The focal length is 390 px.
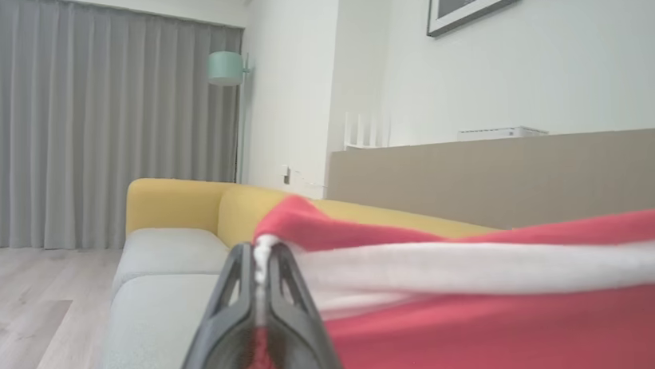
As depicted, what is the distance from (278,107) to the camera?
8.617 feet

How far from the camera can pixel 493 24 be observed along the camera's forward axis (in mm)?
1458

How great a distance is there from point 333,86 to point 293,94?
535 mm

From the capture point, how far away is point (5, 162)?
282.9 cm

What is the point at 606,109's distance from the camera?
1.105m

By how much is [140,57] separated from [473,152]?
124.18 inches

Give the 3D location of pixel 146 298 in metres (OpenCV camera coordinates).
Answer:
(-0.541, 0.341, 1.079)

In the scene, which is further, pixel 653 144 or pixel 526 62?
pixel 526 62

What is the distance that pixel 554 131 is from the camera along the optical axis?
48.07 inches

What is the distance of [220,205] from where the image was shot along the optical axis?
8.601 feet

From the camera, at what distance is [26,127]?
9.499 feet

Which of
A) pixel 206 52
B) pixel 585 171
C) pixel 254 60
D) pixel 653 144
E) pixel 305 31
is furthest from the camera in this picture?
pixel 206 52

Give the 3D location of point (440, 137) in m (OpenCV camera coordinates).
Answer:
(0.429, -0.177, 1.635)

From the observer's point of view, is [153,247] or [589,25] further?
[153,247]

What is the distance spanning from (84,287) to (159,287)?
1310mm

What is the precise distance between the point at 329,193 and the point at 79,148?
2.473 meters

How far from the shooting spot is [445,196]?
3.940 ft
